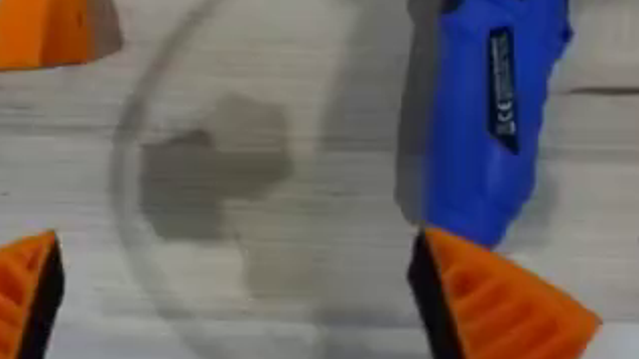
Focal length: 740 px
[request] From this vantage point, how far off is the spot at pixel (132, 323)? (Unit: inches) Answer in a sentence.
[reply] The camera is separated from the spot at pixel (132, 323) by 14.3 in.
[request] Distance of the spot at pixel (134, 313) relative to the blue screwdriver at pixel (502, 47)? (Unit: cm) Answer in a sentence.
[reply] The segment joining the blue screwdriver at pixel (502, 47) and the spot at pixel (134, 313) has a length of 21.2 cm.
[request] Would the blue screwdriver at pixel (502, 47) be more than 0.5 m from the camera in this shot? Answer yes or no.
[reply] No.
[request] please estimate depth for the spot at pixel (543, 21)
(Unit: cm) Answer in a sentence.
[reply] The spot at pixel (543, 21) sits 31.3 cm from the camera.
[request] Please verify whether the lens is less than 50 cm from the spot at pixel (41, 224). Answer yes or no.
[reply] Yes.
